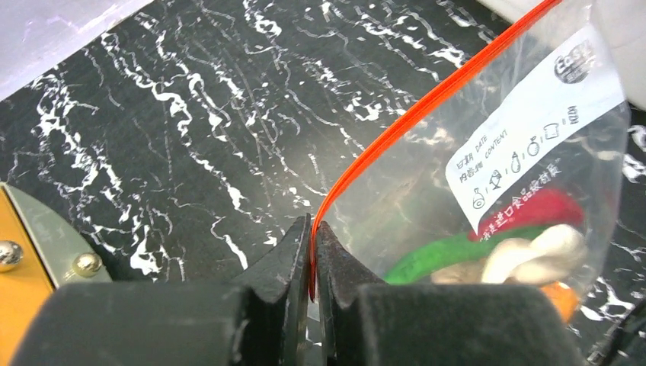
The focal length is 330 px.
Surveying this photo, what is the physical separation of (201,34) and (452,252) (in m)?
0.444

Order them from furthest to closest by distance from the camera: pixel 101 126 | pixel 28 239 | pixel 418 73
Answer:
pixel 101 126, pixel 418 73, pixel 28 239

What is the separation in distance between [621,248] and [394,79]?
0.292 meters

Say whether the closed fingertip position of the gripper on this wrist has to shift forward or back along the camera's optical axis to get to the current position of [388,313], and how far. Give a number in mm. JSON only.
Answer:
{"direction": "back", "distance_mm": 117}

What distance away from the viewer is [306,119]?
404 mm

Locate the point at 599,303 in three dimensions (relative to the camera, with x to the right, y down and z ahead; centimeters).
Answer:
(26.4, 11.0, 30.4)

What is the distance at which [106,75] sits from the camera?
464 mm

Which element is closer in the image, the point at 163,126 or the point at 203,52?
the point at 163,126

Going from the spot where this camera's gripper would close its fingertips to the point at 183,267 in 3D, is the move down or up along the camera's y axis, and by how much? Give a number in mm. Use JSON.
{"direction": "down", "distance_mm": 70}

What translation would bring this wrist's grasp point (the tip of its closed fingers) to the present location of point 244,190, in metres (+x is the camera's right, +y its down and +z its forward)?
(-0.081, -0.014, 0.232)

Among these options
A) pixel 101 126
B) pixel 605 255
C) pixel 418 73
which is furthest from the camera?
pixel 101 126

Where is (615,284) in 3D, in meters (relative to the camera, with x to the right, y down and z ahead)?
(0.282, 0.093, 0.308)

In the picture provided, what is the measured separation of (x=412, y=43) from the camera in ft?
1.391

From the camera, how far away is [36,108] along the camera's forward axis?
1.502 ft

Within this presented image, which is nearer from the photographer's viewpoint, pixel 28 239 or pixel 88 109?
pixel 28 239

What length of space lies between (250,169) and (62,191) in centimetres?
24.3

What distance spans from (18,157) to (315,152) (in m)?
0.397

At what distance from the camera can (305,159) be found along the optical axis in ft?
1.266

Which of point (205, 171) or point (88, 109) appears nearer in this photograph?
point (205, 171)

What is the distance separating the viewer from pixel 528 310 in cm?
3.2

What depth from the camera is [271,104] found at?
0.416 meters

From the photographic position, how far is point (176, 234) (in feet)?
1.222

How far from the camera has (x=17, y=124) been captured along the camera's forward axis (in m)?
0.451

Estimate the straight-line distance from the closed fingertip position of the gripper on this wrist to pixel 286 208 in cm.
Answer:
22.2

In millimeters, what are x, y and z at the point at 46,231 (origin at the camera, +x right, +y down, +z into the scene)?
(-254, 42, 305)

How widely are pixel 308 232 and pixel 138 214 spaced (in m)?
0.322

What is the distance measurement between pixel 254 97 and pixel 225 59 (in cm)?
7.8
